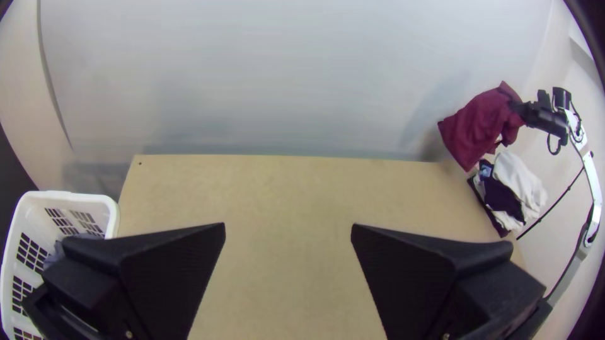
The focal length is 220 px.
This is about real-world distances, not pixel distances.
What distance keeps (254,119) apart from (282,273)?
1.265 ft

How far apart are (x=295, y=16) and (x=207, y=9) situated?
183 mm

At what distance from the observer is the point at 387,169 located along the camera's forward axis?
0.532 meters

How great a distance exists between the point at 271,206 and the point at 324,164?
0.174 m

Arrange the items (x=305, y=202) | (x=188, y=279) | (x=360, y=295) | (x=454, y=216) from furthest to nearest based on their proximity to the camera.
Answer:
(x=454, y=216) → (x=305, y=202) → (x=360, y=295) → (x=188, y=279)

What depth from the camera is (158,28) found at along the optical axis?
0.323m

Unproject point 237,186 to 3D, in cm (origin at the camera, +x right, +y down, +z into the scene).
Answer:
(-9.4, 2.4, 40.9)

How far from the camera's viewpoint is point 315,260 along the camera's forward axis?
13.29 inches

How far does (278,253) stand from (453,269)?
319 mm

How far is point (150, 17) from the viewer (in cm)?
29.6

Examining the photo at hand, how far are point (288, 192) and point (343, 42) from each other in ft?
1.181

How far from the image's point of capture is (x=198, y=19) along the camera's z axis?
335mm

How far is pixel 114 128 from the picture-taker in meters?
0.468

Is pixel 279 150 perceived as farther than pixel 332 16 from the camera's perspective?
Yes

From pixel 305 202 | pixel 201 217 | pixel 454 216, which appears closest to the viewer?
pixel 201 217

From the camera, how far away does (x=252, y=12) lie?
0.346m

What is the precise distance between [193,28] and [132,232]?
412 mm

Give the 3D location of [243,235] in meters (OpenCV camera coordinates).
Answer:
(-0.072, 0.101, 0.345)

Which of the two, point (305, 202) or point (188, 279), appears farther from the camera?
point (305, 202)

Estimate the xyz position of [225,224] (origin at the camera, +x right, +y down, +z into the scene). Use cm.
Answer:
(-10.4, 8.5, 35.2)

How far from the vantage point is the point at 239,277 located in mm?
295

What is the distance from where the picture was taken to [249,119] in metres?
0.545
